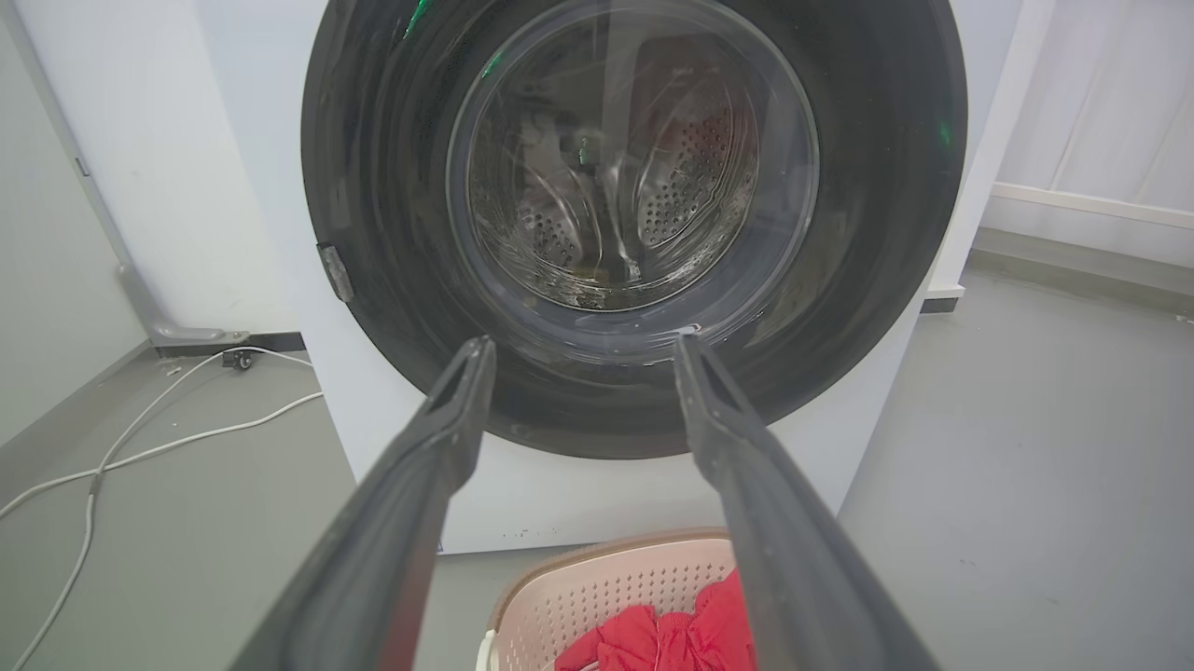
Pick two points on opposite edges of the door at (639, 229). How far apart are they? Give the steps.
Real span ≈ 49.1 cm
Edges: (314, 229), (940, 229)
Span in the image = 940 − 314 = 626 px
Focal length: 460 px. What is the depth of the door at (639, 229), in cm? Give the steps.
Distance = focal length × real span ÷ span in the image = 460 × 49.1 ÷ 626 = 36.1 cm
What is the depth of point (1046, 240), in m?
1.471
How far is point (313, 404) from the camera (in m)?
0.933
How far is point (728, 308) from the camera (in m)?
0.453
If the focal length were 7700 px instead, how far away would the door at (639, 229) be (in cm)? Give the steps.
Distance = focal length × real span ÷ span in the image = 7700 × 49.1 ÷ 626 = 603.9 cm
